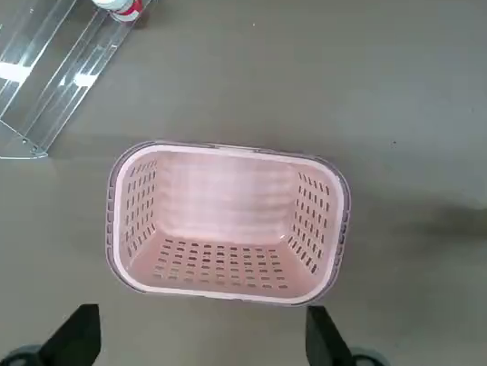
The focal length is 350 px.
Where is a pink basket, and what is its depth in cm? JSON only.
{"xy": [210, 221], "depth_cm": 61.3}
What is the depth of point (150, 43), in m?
0.556
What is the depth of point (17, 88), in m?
0.559
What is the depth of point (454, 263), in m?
0.644
